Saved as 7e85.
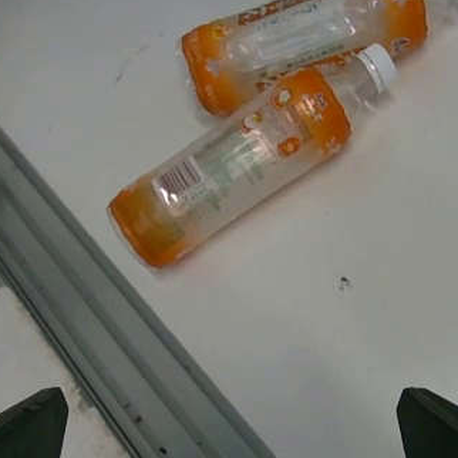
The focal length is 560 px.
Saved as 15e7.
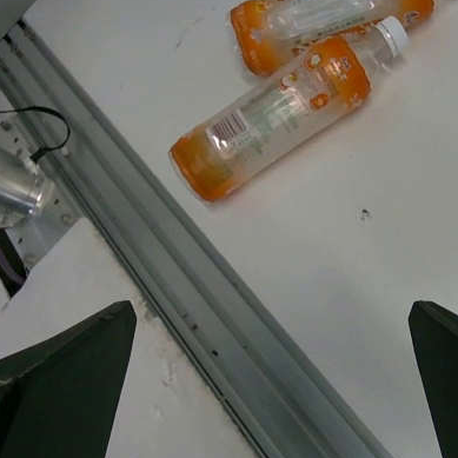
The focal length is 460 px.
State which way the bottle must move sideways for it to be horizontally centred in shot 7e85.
left
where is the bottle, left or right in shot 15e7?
right
